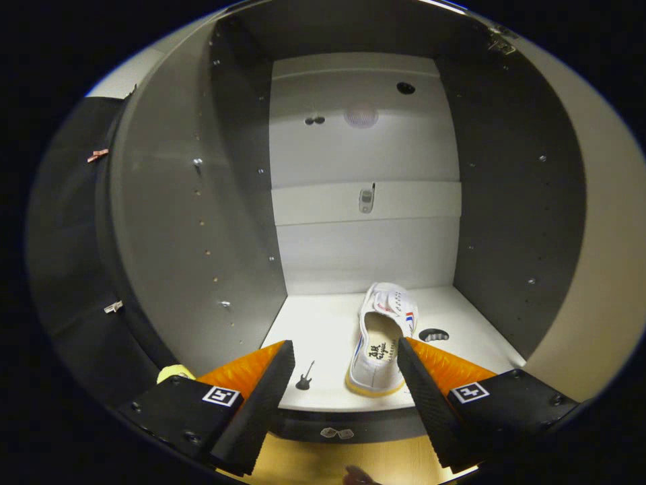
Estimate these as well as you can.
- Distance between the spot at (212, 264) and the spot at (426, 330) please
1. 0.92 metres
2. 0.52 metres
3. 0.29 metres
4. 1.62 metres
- 3
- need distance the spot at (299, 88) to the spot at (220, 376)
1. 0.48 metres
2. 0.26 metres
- 1
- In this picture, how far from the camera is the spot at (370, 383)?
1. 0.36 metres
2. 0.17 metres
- 2
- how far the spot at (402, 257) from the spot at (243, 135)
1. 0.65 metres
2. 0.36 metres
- 2
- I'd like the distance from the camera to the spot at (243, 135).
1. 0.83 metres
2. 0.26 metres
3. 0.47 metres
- 2
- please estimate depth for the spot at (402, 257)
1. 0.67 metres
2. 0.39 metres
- 2
